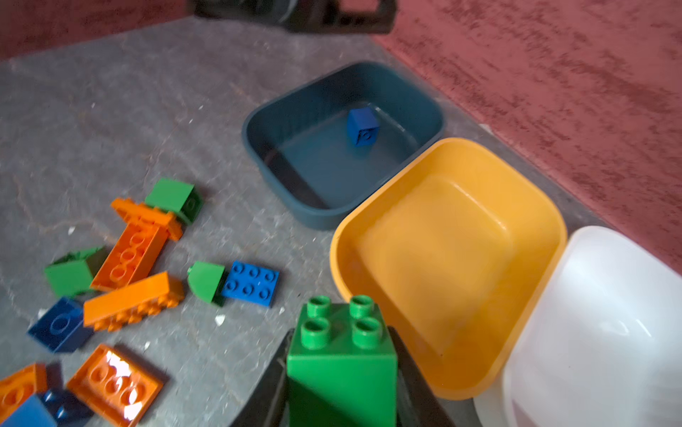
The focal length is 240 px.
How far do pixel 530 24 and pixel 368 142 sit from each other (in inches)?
10.39

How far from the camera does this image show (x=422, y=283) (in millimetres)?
271

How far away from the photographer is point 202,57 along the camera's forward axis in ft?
1.376

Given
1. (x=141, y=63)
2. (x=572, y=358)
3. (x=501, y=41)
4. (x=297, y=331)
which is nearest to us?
(x=297, y=331)

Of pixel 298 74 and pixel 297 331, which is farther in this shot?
pixel 298 74

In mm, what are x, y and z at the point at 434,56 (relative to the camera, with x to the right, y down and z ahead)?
(185, -267, 453)

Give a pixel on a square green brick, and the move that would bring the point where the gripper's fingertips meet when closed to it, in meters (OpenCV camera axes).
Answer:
(343,333), offset (0.003, -0.017, -0.026)

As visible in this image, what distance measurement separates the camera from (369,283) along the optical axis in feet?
0.867

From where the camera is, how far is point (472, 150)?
0.297m

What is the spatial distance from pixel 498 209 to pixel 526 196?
36 millimetres

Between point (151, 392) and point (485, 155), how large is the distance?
401mm

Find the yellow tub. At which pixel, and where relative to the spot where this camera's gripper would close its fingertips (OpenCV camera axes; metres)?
[343, 237], offset (0.008, -0.023, 0.139)

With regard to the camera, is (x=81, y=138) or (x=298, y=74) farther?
(x=298, y=74)

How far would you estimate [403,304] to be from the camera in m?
0.259

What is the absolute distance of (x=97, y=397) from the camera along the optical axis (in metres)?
0.194

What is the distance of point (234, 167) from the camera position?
321mm

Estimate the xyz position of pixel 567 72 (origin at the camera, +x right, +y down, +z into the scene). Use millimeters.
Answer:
(312, -170, 322)

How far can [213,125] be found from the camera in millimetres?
350

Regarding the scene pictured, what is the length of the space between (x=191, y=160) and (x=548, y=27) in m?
0.501
